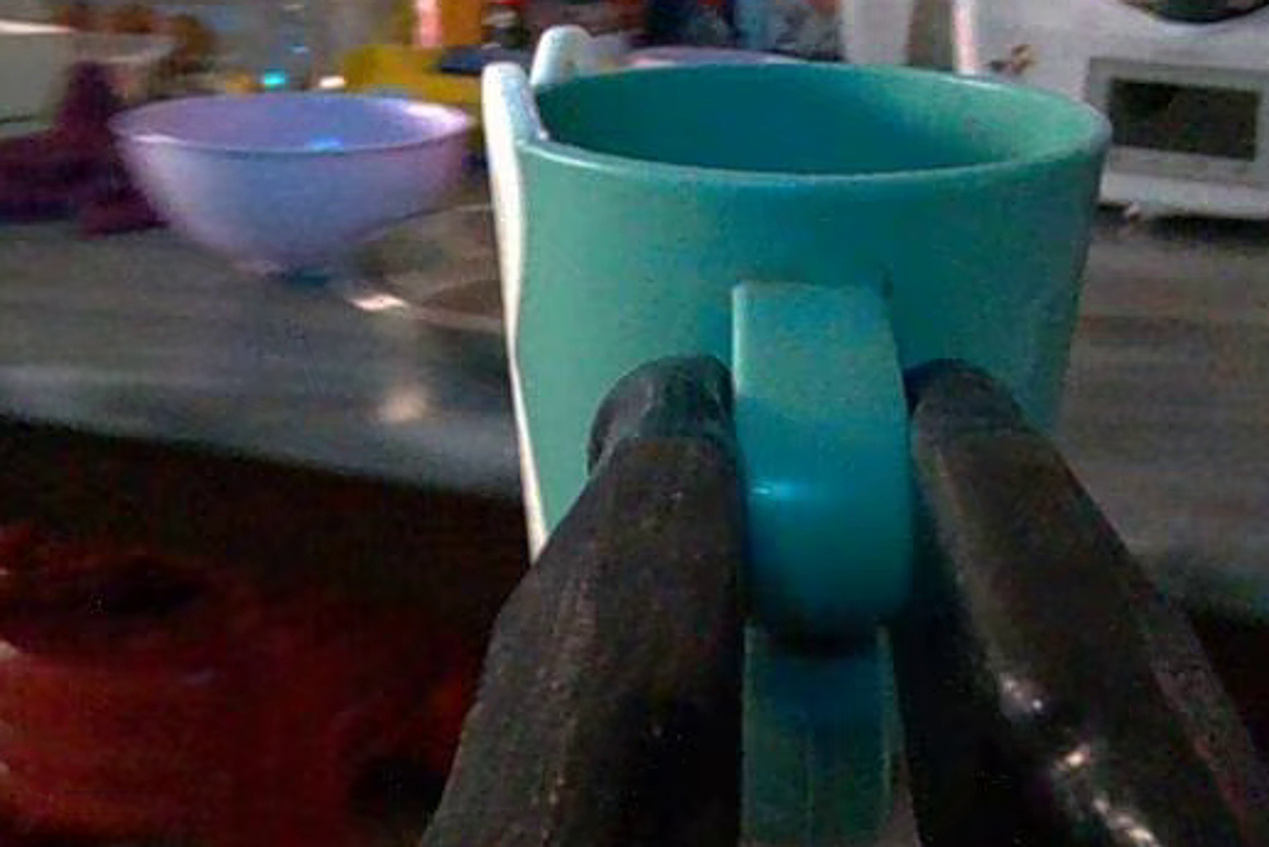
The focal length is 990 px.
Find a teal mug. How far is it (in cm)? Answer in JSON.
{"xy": [830, 229], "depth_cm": 9.9}
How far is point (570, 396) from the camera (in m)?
0.123
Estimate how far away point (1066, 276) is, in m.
0.122
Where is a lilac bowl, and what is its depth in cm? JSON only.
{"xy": [281, 180], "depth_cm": 37.7}
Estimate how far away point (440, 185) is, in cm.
41.6
